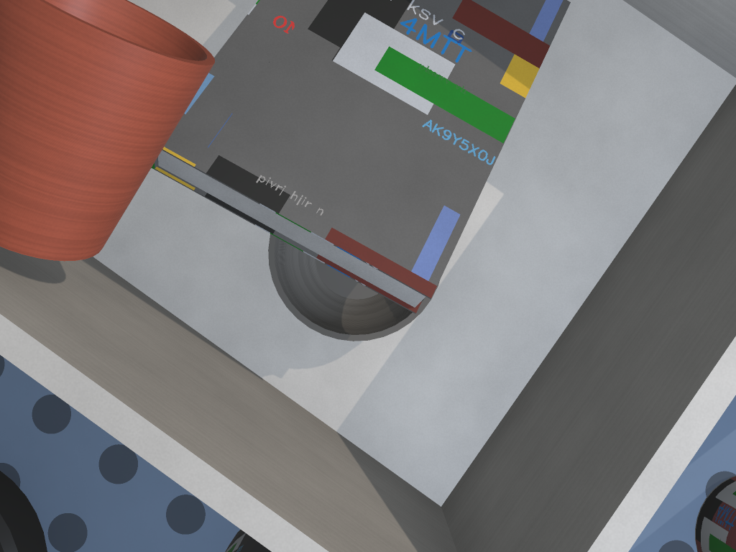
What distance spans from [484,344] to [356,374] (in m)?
0.070

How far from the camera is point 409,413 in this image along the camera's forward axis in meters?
0.367

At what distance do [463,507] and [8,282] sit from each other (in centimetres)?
22.2

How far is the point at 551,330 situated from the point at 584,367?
0.222 feet

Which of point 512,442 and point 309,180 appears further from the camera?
point 512,442

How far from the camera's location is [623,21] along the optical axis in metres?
0.376

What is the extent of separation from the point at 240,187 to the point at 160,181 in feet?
0.392

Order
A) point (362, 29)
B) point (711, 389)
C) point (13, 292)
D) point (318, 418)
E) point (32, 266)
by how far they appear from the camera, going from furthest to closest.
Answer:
point (318, 418) → point (362, 29) → point (32, 266) → point (13, 292) → point (711, 389)

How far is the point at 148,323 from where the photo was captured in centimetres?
31.4

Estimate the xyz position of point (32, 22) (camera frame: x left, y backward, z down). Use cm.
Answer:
(9.7, -19.9, -7.3)

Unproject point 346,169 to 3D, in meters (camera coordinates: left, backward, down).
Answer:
(0.009, -0.286, -0.044)

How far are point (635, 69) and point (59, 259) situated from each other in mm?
305

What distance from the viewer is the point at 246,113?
28.4 centimetres

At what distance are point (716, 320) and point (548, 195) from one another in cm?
16.4

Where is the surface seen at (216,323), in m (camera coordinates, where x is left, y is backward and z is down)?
(0.081, -0.370, 0.025)

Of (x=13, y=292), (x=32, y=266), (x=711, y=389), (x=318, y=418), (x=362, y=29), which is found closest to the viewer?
(x=711, y=389)

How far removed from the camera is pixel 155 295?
0.370 m

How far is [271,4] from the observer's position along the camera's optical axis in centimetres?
30.7

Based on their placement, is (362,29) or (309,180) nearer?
(309,180)

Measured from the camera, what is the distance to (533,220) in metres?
0.372

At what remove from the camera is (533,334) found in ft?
1.211

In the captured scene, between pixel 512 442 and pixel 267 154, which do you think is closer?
pixel 267 154

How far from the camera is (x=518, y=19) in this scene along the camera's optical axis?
0.340m
